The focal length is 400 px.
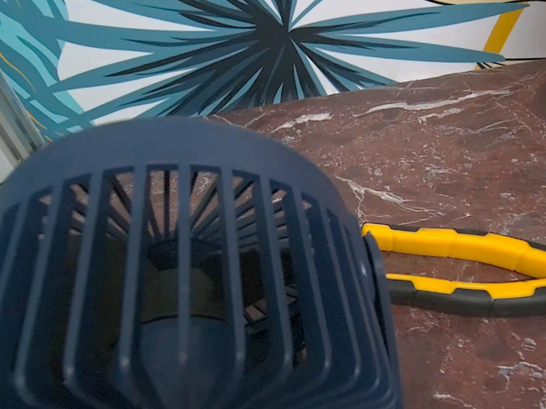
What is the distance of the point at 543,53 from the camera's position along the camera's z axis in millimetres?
422

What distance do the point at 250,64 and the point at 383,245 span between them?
0.258m

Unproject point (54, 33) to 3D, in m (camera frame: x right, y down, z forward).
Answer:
(-0.218, -0.157, 0.410)

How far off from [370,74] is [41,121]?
37.3 centimetres

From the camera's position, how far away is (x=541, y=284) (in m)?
0.196

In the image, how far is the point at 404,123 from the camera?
35.0 cm

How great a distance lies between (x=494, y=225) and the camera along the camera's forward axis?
25.1 centimetres

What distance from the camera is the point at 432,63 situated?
42.7cm

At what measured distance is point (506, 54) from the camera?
423mm

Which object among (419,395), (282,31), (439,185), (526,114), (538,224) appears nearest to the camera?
(419,395)

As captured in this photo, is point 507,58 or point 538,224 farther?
point 507,58

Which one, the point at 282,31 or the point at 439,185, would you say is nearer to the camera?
the point at 439,185

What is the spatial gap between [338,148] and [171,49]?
0.667 ft

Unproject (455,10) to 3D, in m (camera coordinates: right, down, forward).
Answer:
(0.170, -0.167, 0.399)

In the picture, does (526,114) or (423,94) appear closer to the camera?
(526,114)

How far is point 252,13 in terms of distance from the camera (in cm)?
40.0

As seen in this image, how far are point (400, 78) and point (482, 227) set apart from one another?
8.98 inches

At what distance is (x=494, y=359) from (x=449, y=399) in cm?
3.1

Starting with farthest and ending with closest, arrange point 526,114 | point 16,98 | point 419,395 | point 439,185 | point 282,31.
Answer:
point 16,98, point 282,31, point 526,114, point 439,185, point 419,395

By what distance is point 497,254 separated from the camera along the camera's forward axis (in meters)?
0.220

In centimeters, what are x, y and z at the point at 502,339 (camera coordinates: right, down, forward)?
(11.5, 6.4, 19.6)

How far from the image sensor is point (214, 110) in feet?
1.492

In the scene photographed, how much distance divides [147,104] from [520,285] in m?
0.391
